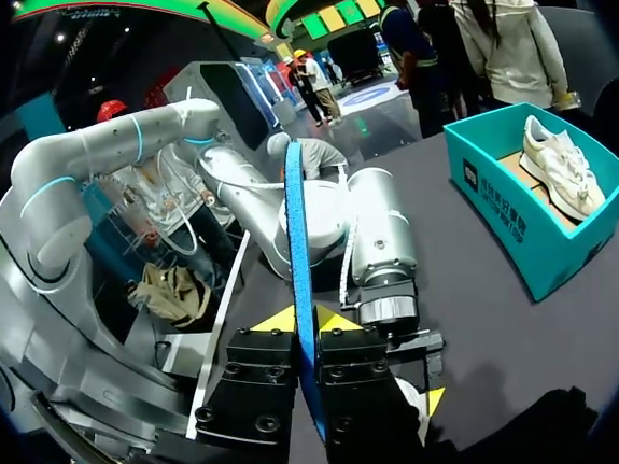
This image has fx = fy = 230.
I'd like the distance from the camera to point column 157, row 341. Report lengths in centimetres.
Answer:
83.6 centimetres.
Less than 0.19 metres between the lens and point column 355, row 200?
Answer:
Nope.
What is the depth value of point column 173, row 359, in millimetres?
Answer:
775 millimetres.
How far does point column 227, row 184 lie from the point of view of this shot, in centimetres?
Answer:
42.1 centimetres.
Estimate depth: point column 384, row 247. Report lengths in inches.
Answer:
11.4 inches.
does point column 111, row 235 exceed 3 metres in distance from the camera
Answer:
Nope.
